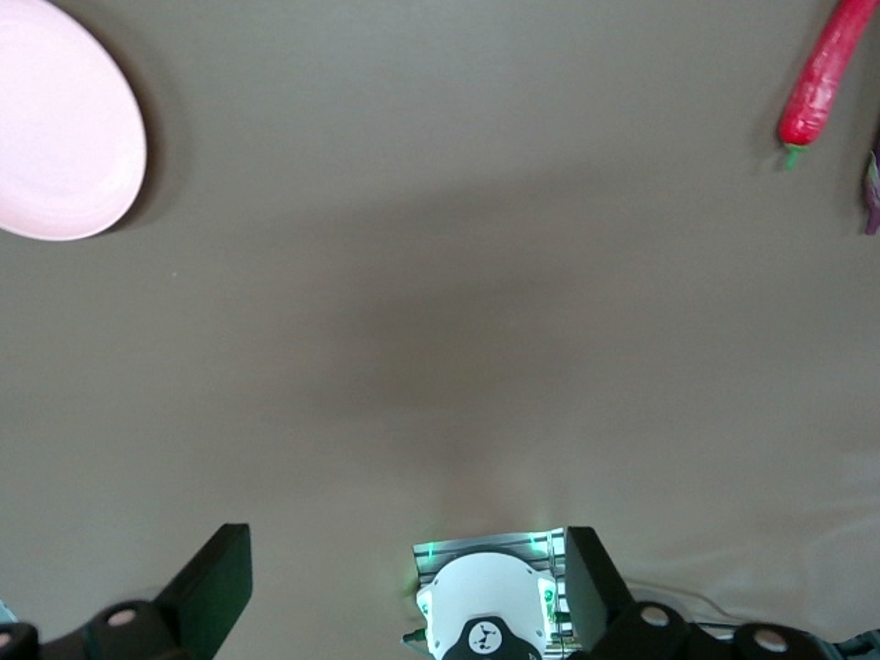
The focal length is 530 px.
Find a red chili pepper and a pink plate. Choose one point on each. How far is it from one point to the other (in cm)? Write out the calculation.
Red chili pepper: pixel (811, 102), depth ≈ 44.1 cm
Pink plate: pixel (72, 123), depth ≈ 45.0 cm
Offset in the image plane ≈ 62.4 cm
Depth offset = 45.0 - 44.1 = 0.9 cm
Straight-line distance = sqrt(offset in the image plane^2 + depth offset^2) = sqrt(62.4^2 + 0.9^2) = 62.4 cm
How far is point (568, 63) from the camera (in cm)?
44.3
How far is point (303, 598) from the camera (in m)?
0.73
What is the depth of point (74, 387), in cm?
57.5
